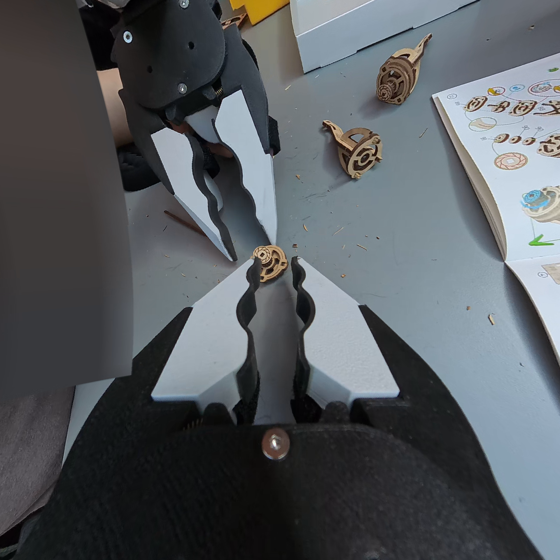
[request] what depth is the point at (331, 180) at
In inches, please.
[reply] 7.7
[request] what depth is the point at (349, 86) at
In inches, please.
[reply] 9.1
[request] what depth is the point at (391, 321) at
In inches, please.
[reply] 5.6
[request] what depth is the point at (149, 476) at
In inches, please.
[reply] 1.8
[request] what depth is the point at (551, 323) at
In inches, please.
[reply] 4.3
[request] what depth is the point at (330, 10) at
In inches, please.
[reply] 11.6
